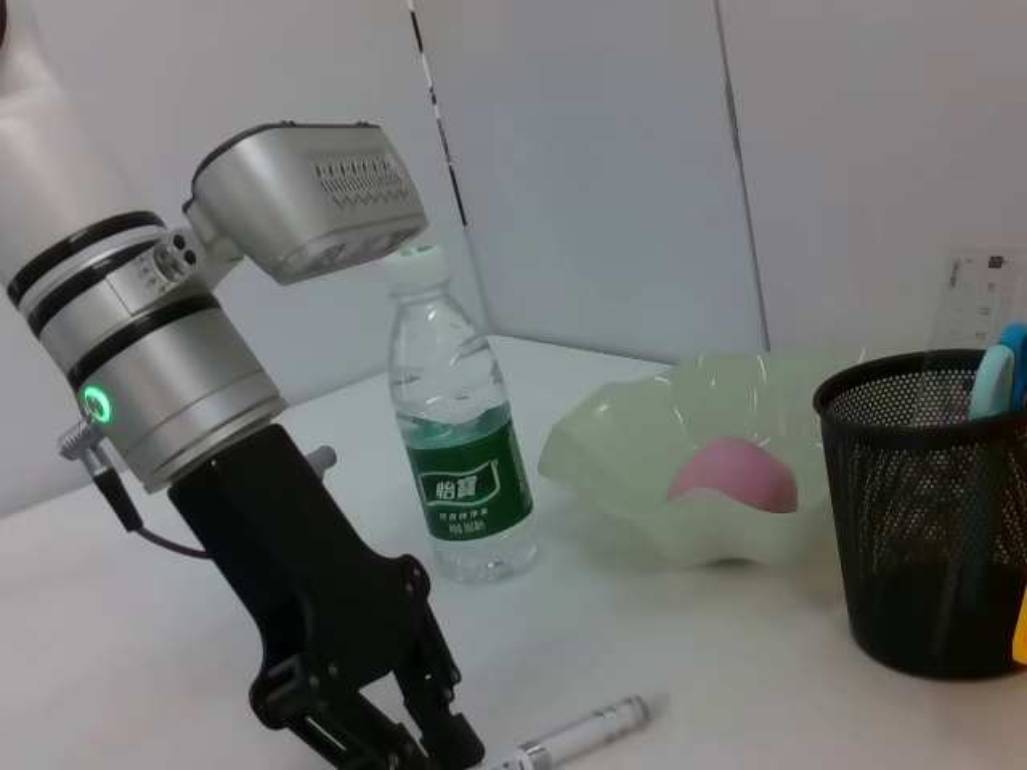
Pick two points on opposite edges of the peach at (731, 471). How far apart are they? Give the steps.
Physical size ~ 5.4 cm
Edge pixels: (684, 465), (794, 480)
Size in pixels = sqrt((794 - 684)**2 + (480 - 465)**2) = 111 px
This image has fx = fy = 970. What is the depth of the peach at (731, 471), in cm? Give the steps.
Distance = focal length * physical size / size in pixels = 970 * 5.4 / 111 = 47.2 cm
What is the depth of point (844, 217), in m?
0.599
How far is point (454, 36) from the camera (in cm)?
88.7
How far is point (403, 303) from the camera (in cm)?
48.2
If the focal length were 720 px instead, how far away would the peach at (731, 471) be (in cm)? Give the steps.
Distance = focal length * physical size / size in pixels = 720 * 5.4 / 111 = 35.0 cm
